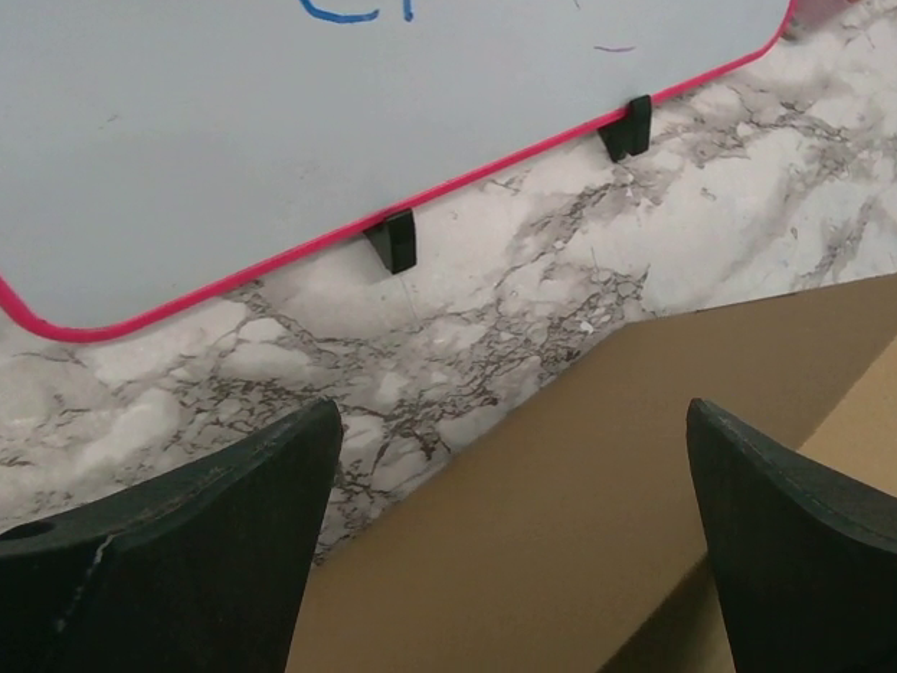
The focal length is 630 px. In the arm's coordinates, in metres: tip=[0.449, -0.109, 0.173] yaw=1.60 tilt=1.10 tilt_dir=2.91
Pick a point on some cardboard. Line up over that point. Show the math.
Cardboard: pixel (529, 568)
Going straight down, the gripper lands at: (370, 426)
Offset right in the image ≈ 0.015 m
Offset up in the image ≈ -0.040 m
Image right, in the arm's axes = (cos(yaw), sin(yaw)) = (cos(1.60), sin(1.60)) = (-0.029, 1.000)
Image up, in the arm's axes = (-sin(yaw), cos(yaw)) = (-1.000, -0.029)
Move = offset right × image right + offset up × image up = 0.015 × (-0.029, 1.000) + (-0.040) × (-1.000, -0.029) = (0.040, 0.016) m
New position = tip + move = (0.449, -0.109) + (0.040, 0.016) = (0.489, -0.093) m
Distance to move = √(0.040² + 0.016²) = 0.043 m
Lined up already (within 0.02 m)? 0.043 ≥ 0.02, so no
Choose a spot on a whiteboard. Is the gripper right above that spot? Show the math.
Whiteboard: pixel (182, 128)
Going straight down, the gripper lands at: (370, 426)
Offset right in the image ≈ -0.079 m
Offset up in the image ≈ 0.091 m
Image right, in the arm's axes = (cos(yaw), sin(yaw)) = (cos(1.60), sin(1.60)) = (-0.029, 1.000)
Image up, in the arm's axes = (-sin(yaw), cos(yaw)) = (-1.000, -0.029)
Move = offset right × image right + offset up × image up = -0.079 × (-0.029, 1.000) + 0.091 × (-1.000, -0.029) = (-0.089, -0.082) m
New position = tip + move = (0.449, -0.109) + (-0.089, -0.082) = (0.360, -0.191) m
Distance to move = √((-0.089)² + (-0.082)²) = 0.121 m
Lined up (within 0.02 m)? 0.121 ≥ 0.02, so no
